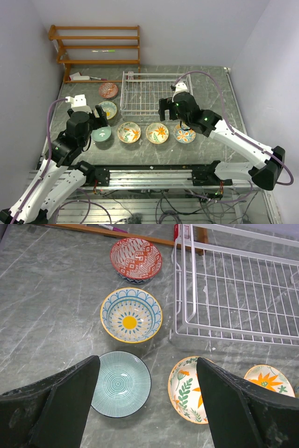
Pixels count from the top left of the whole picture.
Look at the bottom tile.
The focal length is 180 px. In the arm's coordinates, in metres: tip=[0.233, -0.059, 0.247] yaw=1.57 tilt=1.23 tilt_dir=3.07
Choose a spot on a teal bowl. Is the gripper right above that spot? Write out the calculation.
Teal bowl: pixel (120, 383)
Going straight down, the gripper lands at: (127, 386)
Error right in the picture ≈ -0.013 m
Error up in the picture ≈ 0.004 m
Picture right, in the arm's axes = (cos(yaw), sin(yaw)) = (cos(1.57), sin(1.57)) = (0.001, 1.000)
Picture up, in the arm's axes = (-sin(yaw), cos(yaw)) = (-1.000, 0.001)
Move = error right * picture right + error up * picture up = -0.013 * (0.001, 1.000) + 0.004 * (-1.000, 0.001) = (-0.004, -0.013) m
New position = tip + move = (0.233, -0.059) + (-0.004, -0.013) = (0.229, -0.072) m
Distance to move = sqrt((-0.004)^2 + (-0.013)^2) = 0.014 m
Lined up (within 0.02 m)? 0.014 < 0.02, so yes
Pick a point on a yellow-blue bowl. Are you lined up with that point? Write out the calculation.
Yellow-blue bowl: pixel (131, 315)
Going straight down, the gripper lands at: (127, 386)
Error right in the picture ≈ 0.001 m
Error up in the picture ≈ 0.155 m
Picture right, in the arm's axes = (cos(yaw), sin(yaw)) = (cos(1.57), sin(1.57)) = (0.001, 1.000)
Picture up, in the arm's axes = (-sin(yaw), cos(yaw)) = (-1.000, 0.001)
Move = error right * picture right + error up * picture up = 0.001 * (0.001, 1.000) + 0.155 * (-1.000, 0.001) = (-0.155, 0.001) m
New position = tip + move = (0.233, -0.059) + (-0.155, 0.001) = (0.078, -0.058) m
Distance to move = sqrt((-0.155)^2 + 0.001^2) = 0.155 m
Lined up (within 0.02 m)? 0.155 >= 0.02, so no
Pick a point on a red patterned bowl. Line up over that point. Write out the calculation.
Red patterned bowl: pixel (136, 259)
Going straight down, the gripper lands at: (127, 386)
Error right in the picture ≈ 0.005 m
Error up in the picture ≈ 0.307 m
Picture right, in the arm's axes = (cos(yaw), sin(yaw)) = (cos(1.57), sin(1.57)) = (0.001, 1.000)
Picture up, in the arm's axes = (-sin(yaw), cos(yaw)) = (-1.000, 0.001)
Move = error right * picture right + error up * picture up = 0.005 * (0.001, 1.000) + 0.307 * (-1.000, 0.001) = (-0.307, 0.005) m
New position = tip + move = (0.233, -0.059) + (-0.307, 0.005) = (-0.074, -0.054) m
Distance to move = sqrt((-0.307)^2 + 0.005^2) = 0.307 m
Lined up already (within 0.02 m)? 0.307 >= 0.02, so no
